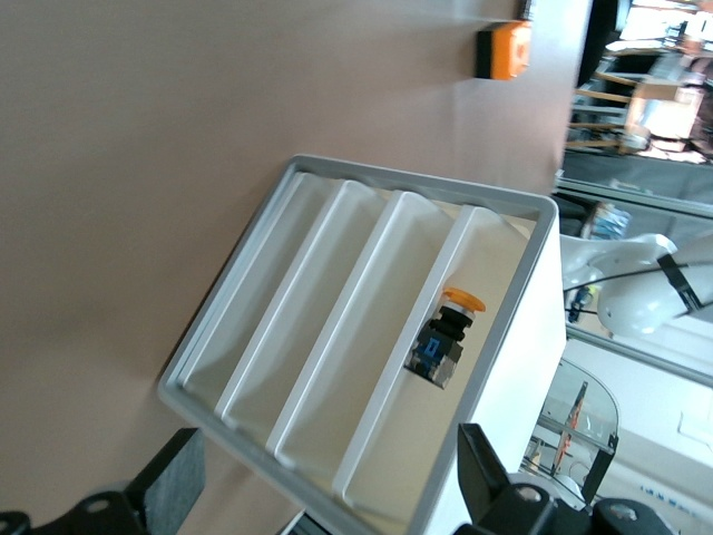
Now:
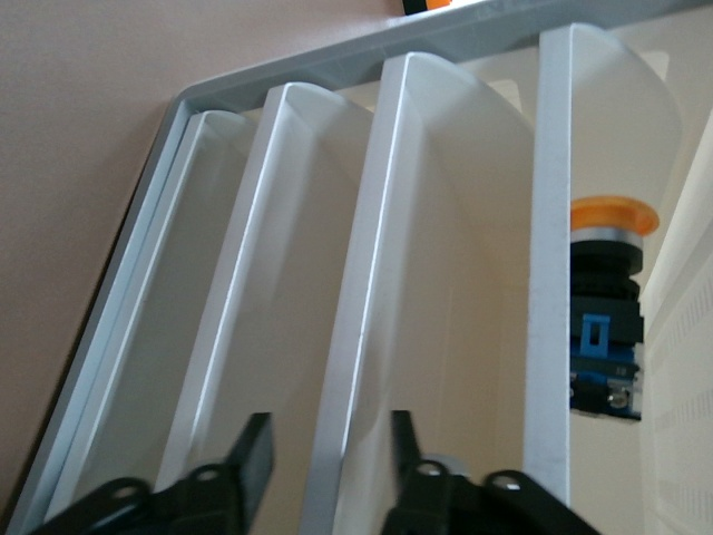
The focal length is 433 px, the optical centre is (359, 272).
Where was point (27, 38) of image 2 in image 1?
[234, 134]
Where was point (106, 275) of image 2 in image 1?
[236, 247]
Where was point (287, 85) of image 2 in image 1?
[348, 181]
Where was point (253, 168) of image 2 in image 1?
[319, 222]
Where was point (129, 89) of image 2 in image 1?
[270, 153]
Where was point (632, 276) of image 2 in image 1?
[463, 330]
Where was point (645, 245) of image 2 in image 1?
[476, 318]
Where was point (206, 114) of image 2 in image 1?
[305, 174]
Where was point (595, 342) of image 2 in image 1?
[431, 350]
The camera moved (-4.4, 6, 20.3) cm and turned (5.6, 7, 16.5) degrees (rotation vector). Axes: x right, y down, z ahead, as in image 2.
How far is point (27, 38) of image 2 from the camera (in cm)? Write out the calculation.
Match in image 1: (234, 134)
Lens distortion: small
Corrected for the turn = (234, 134) rotated by (-5.6, -7, -16.5) degrees = (149, 223)
Disparity in y = 223 - 38 = 185 px
Pixels from centre = 223 - 272 = -49 px
Depth = (focal length × move down - pixels from centre × move ahead) / disparity = (433 × 6 - (-49) × 20.3) / 185 = (2598 - (-994.7)) / 185 = 3592.7 / 185 = 19.4 cm
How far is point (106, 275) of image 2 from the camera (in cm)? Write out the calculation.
Match in image 1: (236, 247)
Lens distortion: small
Corrected for the turn = (236, 247) rotated by (-5.6, -7, -16.5) degrees = (181, 334)
Disparity in x = 181 - 106 = 75 px
Pixels from centre = 181 - 359 = -178 px
Depth = (focal length × move right - pixels from centre × move ahead) / disparity = (433 × (-4.4) - (-178) × 20.3) / 75 = (-1905.2 - (-3613.4)) / 75 = 1708.2 / 75 = 22.8 cm
